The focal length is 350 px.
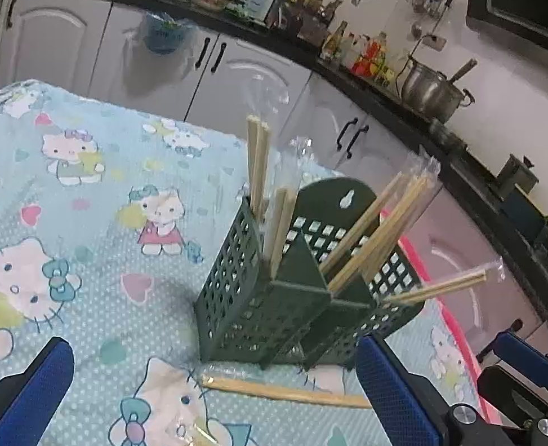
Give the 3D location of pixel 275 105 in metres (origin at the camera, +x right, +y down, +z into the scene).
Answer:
(0.017, -0.485, 1.389)

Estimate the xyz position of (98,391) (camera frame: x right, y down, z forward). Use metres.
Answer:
(-0.119, 0.118, 0.198)

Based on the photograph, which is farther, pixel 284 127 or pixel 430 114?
pixel 284 127

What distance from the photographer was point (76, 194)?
1.108 ft

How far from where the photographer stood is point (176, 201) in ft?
1.360

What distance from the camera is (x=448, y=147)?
917 mm

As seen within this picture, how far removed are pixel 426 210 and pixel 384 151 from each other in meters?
0.238

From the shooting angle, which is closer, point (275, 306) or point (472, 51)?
point (275, 306)

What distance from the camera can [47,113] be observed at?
1.382ft

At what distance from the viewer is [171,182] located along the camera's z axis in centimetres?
43.8

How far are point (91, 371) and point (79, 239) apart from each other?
0.450 feet

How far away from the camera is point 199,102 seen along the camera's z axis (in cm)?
130.2

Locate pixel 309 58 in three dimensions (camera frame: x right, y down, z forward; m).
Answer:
(0.167, -0.666, 1.304)

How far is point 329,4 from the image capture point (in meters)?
1.614

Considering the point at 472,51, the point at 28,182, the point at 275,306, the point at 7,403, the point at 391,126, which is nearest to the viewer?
the point at 7,403

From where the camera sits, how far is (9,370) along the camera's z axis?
6.72 inches

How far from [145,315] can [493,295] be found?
63.3 cm

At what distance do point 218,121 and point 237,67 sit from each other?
0.804 feet

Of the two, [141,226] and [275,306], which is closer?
[275,306]

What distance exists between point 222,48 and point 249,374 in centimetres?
121.2

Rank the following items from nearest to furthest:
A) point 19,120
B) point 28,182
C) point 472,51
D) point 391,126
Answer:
point 28,182 → point 19,120 → point 391,126 → point 472,51

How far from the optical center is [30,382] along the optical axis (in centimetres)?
6.7

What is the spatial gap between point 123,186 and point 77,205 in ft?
0.237
